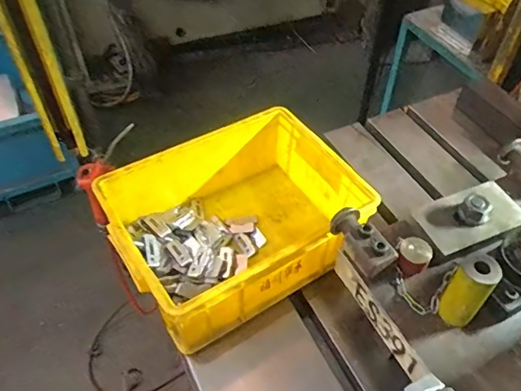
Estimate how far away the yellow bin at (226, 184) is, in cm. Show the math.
Edges: (134, 285), (342, 159)
Real size ≈ 36.8 cm
Apparent size = √((342 − 134)² + (285 − 159)²) = 243 px
Focal length ≈ 470 px
Distance from the camera = focal length × real size / apparent size = 470 × 36.8 / 243 = 71.2 cm
